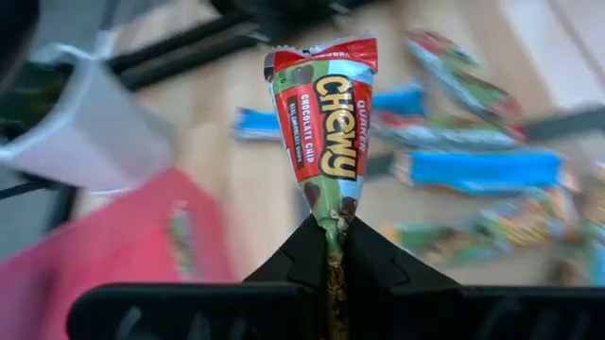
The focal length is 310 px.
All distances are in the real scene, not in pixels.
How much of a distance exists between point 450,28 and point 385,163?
0.173 m

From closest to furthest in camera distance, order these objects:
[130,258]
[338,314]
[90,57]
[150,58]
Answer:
[338,314], [90,57], [130,258], [150,58]

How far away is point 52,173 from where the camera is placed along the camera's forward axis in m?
0.322

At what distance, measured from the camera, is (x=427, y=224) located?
262mm

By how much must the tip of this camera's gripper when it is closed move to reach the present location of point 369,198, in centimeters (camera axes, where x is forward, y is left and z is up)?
(18.0, -5.1, -0.5)

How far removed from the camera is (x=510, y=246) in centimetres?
22.9

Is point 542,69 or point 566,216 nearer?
point 566,216

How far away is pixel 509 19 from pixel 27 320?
61.2cm

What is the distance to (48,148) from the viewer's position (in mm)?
293

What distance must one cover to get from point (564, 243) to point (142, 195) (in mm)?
375

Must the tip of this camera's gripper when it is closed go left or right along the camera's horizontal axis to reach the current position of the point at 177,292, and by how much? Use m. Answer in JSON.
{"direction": "left", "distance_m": 0.025}

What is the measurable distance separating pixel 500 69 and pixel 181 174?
1.081 feet

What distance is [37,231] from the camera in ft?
1.385

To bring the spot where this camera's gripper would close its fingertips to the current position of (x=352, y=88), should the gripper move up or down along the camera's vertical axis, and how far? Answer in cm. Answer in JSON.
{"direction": "up", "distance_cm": 4.6}

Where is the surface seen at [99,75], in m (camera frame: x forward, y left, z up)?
(0.306, 0.207, 0.099)

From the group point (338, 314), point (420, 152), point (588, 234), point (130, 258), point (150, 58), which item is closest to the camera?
point (338, 314)

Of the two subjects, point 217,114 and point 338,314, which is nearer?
point 338,314

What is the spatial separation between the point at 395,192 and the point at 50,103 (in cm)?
34.7

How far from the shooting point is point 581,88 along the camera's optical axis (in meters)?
0.262

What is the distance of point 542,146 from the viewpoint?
25.3 cm

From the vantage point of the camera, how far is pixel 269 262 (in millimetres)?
69

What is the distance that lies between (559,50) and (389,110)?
0.166 metres

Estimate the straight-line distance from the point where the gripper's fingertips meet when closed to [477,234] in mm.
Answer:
174

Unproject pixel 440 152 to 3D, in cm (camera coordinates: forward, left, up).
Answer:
(25.9, -11.6, 1.8)

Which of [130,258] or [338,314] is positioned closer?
[338,314]

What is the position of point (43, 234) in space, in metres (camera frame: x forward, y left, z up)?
(0.410, 0.354, -0.083)

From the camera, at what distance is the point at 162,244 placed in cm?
35.3
